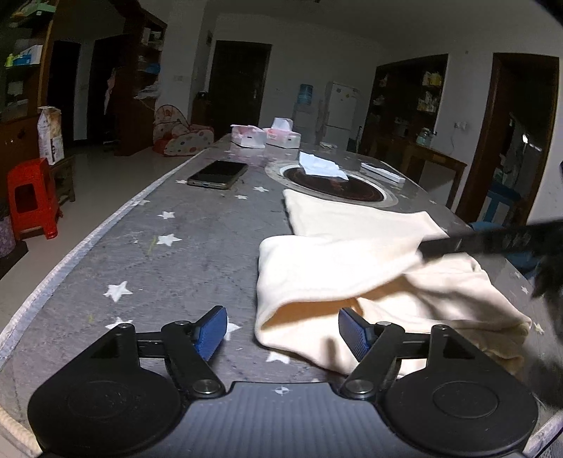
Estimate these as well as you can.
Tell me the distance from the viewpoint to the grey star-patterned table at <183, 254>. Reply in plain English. Its depth is about 24.4cm.
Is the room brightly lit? No, the room is softly lit and rather dim towards the back.
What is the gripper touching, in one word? Nothing
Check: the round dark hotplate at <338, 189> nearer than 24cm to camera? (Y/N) N
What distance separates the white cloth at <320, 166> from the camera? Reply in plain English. About 68.1cm.
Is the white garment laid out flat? No, it is partly folded and bunched up on the table.
